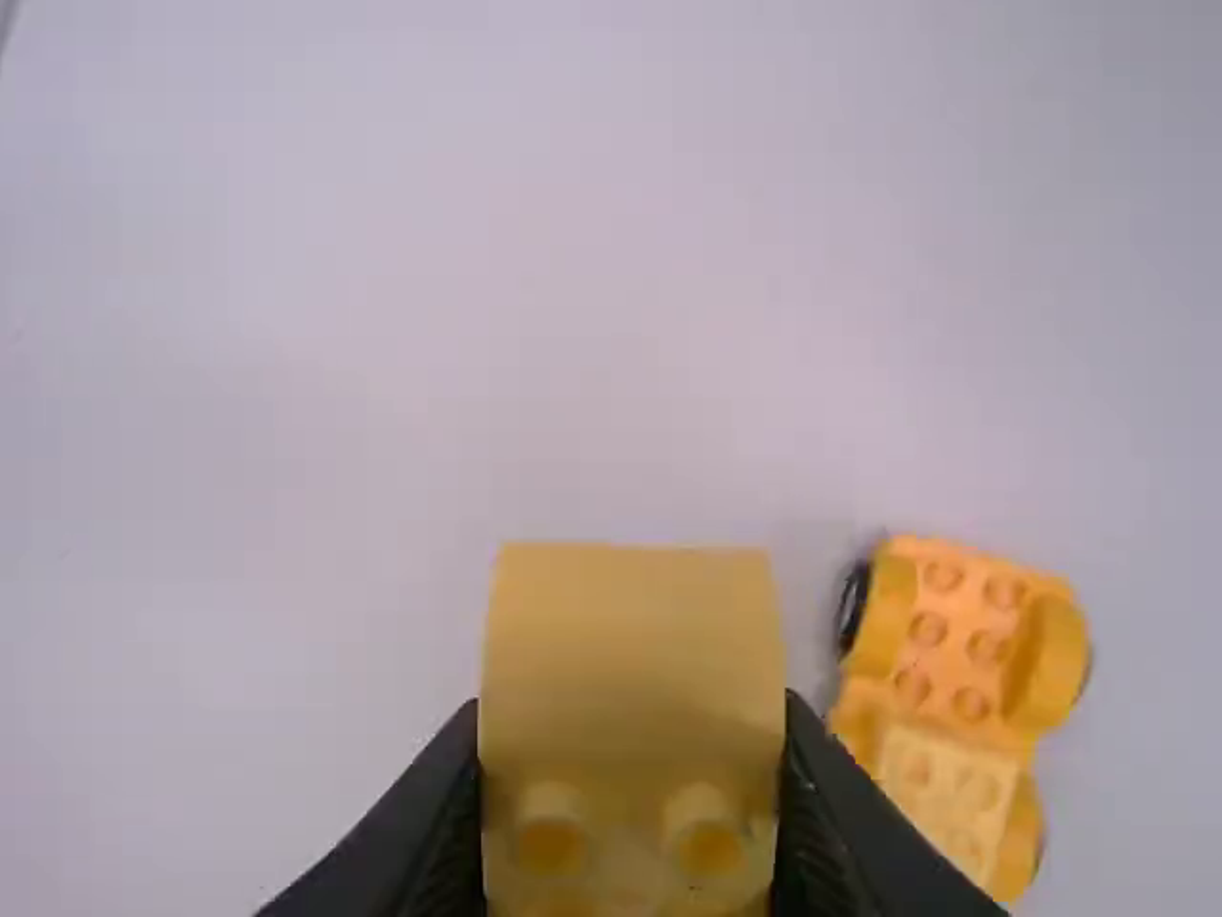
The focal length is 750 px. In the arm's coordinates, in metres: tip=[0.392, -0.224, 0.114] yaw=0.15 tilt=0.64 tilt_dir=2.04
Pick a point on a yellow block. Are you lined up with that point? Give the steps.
Yellow block: at (631, 660)
Going straight down, the gripper lands at: (631, 736)
Error right in the picture ≈ 0.005 m
Error up in the picture ≈ 0.011 m
Picture right, in the arm's axes = (cos(yaw), sin(yaw)) = (cos(0.15), sin(0.15)) = (0.989, 0.149)
Picture up, in the arm's axes = (-sin(yaw), cos(yaw)) = (-0.149, 0.989)
Move = error right × picture right + error up × picture up = 0.005 × (0.989, 0.149) + 0.011 × (-0.149, 0.989) = (0.003, 0.012) m
New position = tip + move = (0.392, -0.224) + (0.003, 0.012) = (0.395, -0.212) m
Distance to move = √(0.003² + 0.012²) = 0.012 m
Lined up (within 0.02 m)? 0.012 < 0.02, so yes
